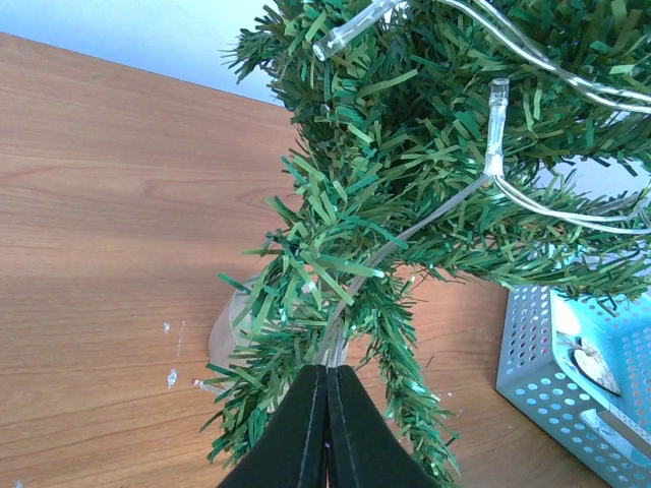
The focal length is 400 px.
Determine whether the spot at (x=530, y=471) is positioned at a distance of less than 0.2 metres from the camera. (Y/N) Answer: N
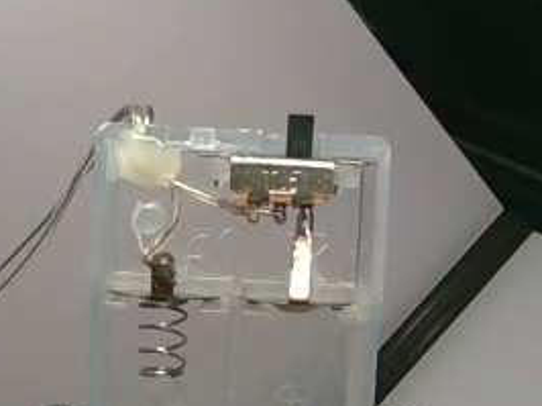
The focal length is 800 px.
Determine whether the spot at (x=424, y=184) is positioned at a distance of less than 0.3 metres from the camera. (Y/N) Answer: N
